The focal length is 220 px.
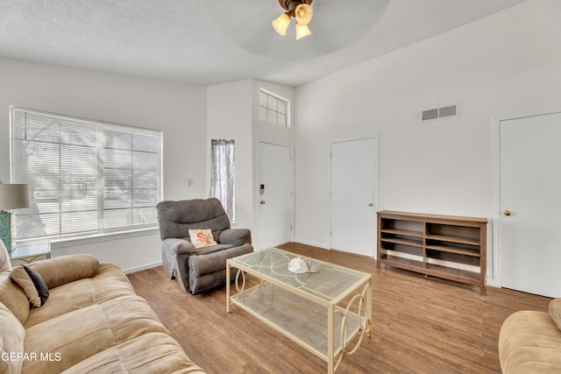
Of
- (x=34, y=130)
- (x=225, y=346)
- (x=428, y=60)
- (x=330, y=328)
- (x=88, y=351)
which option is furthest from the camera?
(x=428, y=60)

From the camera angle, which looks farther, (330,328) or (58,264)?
(58,264)

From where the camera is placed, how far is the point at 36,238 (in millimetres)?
2553

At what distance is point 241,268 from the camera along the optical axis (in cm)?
206

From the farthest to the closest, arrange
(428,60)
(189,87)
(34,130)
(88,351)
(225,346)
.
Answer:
(189,87) > (428,60) > (34,130) > (225,346) > (88,351)

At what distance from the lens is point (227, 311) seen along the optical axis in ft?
6.99

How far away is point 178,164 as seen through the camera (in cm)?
359

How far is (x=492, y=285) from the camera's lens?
8.67 ft

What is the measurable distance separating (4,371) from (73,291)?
1003 millimetres

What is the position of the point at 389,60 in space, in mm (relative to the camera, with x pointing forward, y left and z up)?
(3352, -1637, 1893)

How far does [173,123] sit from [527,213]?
472 cm

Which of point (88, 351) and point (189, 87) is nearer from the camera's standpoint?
point (88, 351)

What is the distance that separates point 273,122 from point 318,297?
340cm

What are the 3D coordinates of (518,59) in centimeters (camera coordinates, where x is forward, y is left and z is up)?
(249, -265, 143)

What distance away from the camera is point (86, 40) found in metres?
2.29

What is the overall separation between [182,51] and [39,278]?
2.60 m

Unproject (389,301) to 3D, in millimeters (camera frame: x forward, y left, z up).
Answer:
(2318, -1132, -1191)

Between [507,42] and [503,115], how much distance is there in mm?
816

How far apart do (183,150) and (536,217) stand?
4.61 m

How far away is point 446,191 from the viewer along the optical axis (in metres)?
2.94

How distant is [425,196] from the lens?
10.1ft

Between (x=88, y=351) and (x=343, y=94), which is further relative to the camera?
(x=343, y=94)

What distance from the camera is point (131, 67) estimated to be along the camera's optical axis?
2934mm
